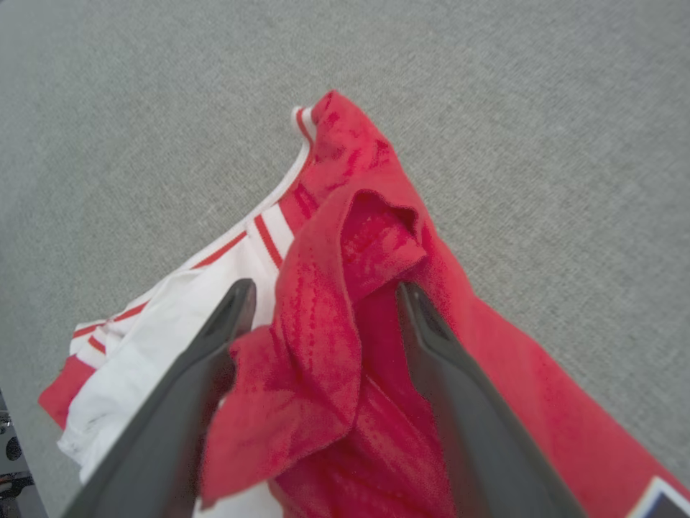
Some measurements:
**Guess how far the surface at column 244, row 54 is from the lens. Measure in centimetres. Reply in plain English.**
Close to 19.3 centimetres.

**What's the camera's distance to the surface at column 369, row 85 (centimetres)? Reply in plain English.**
It's about 17.1 centimetres away.

**Are the camera and the surface at column 545, row 275 more than 30 centimetres apart? Write 1 for yes and 0 for no.**
0

**how far away is the surface at column 683, row 465 from the surface at column 153, row 70
Measure in centimetres. Reply in plain English.**
About 29.8 centimetres apart.

**Distance of the surface at column 153, row 70 from the lens (centimetres)? Reply in plain English.**
Approximately 20.4 centimetres.

